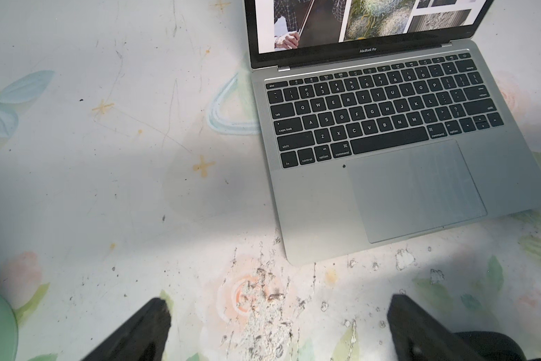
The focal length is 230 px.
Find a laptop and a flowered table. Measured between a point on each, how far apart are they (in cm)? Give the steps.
Laptop: pixel (313, 211), depth ≈ 24.4 cm
Flowered table: pixel (97, 125), depth ≈ 26.2 cm
Offset in the image plane ≈ 25.5 cm
Depth offset = 26.2 - 24.4 = 1.8 cm
Total distance = √(offset in the image plane² + depth offset²) = √(25.5² + 1.8²) = 25.6 cm
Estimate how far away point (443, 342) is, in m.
0.066
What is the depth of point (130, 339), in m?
0.070
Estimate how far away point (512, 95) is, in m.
0.308
